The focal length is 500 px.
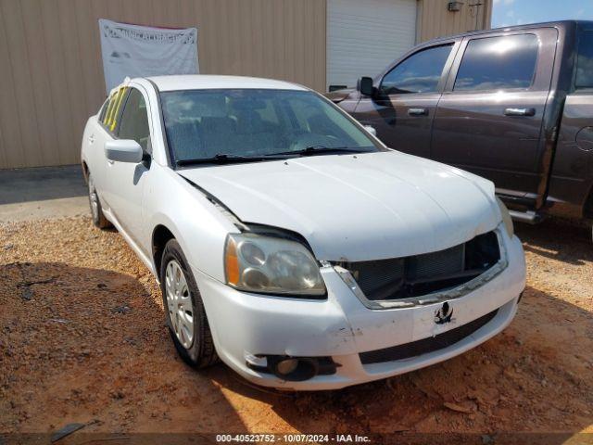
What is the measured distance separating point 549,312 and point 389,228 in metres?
1.78

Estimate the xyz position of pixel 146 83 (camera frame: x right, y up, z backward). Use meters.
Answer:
(-1.08, 1.00, -3.60)

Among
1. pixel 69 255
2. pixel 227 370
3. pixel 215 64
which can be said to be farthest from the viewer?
pixel 215 64

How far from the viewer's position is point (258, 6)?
367 inches

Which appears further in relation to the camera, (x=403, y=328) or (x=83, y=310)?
(x=83, y=310)

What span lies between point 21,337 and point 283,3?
27.4 feet

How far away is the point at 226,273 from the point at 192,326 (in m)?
0.51

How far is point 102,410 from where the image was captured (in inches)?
91.5

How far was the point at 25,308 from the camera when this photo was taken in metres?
3.31

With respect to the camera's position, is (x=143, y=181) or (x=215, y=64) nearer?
(x=143, y=181)

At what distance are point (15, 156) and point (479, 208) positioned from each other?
7949 millimetres

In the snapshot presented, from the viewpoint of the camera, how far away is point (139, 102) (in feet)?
11.8

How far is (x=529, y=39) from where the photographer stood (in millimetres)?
4332

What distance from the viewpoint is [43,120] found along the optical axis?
321 inches

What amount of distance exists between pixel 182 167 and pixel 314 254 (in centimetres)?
113

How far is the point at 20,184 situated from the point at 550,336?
7079mm

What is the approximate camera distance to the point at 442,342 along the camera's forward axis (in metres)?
2.21

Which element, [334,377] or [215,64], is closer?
[334,377]

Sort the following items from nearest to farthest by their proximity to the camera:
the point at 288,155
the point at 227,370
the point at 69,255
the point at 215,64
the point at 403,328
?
the point at 403,328 < the point at 227,370 < the point at 288,155 < the point at 69,255 < the point at 215,64

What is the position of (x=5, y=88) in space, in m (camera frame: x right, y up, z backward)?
(-4.59, 2.11, -7.82)

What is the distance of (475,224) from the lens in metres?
2.38

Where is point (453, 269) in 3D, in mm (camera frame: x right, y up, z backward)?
(730, -217, -2309)

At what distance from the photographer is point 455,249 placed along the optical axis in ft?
7.57
